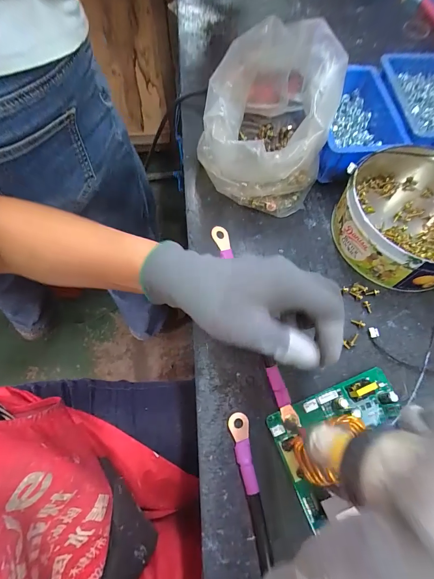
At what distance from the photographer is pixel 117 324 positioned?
111.3 cm

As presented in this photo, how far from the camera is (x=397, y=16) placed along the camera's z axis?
1.803ft

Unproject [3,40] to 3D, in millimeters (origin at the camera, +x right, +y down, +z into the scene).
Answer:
(-167, -194, 244)

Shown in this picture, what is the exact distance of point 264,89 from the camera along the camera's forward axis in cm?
37.5

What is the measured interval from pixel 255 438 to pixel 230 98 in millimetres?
341

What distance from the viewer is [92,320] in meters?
1.093

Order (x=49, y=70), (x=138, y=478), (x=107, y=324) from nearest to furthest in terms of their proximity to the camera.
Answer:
(x=49, y=70)
(x=138, y=478)
(x=107, y=324)

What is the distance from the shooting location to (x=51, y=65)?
27.7 cm

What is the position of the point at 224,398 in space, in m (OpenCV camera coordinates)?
(0.007, 0.101, 0.290)

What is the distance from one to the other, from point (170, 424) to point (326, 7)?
747 millimetres

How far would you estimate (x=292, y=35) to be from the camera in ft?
1.022

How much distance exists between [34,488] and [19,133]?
1.019 feet

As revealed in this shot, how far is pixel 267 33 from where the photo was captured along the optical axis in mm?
301

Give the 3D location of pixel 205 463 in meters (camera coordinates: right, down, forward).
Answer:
(-0.010, 0.150, 0.269)

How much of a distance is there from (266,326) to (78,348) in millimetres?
1015

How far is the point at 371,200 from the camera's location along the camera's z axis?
391 millimetres

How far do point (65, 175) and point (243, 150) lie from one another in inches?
8.73

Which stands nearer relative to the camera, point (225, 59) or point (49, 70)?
point (49, 70)

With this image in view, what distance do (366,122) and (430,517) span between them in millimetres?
456

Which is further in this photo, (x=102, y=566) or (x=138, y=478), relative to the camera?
(x=138, y=478)

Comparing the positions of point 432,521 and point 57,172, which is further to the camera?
point 57,172

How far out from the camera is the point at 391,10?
0.548m

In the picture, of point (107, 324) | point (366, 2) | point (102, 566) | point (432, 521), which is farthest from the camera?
point (107, 324)
